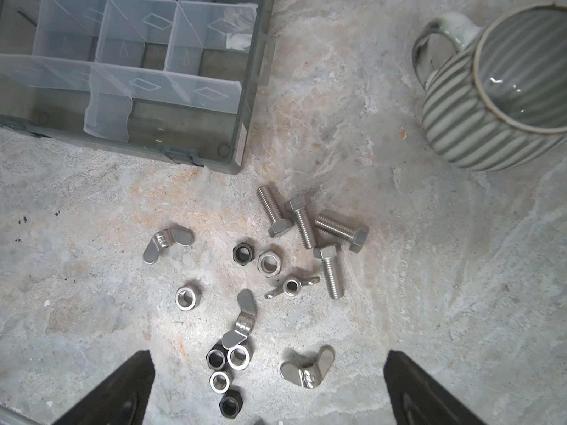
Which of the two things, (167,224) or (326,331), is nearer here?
(326,331)

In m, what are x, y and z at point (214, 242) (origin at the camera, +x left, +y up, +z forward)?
(0.078, -0.032, 0.258)

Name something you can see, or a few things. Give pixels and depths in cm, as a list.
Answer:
- grey-green organizer case [115,84]: 24.7 cm
- striped grey-white mug [513,92]: 23.4 cm

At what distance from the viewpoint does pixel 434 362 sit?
0.23 metres

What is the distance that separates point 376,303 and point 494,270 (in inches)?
4.38

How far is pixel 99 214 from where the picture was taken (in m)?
0.27

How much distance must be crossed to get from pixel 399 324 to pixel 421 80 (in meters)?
0.22

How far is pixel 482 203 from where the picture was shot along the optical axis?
9.56 inches

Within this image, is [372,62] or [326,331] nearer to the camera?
[326,331]

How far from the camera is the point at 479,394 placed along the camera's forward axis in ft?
0.74

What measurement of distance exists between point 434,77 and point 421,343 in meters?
0.23

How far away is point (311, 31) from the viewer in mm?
274

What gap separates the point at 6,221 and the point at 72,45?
8.69 inches

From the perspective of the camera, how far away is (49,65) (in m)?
0.24

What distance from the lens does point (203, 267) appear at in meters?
0.26

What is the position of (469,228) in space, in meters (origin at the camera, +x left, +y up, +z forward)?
(-0.176, -0.015, 0.241)

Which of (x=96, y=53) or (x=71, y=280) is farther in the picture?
(x=71, y=280)

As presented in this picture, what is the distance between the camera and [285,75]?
27.2 cm
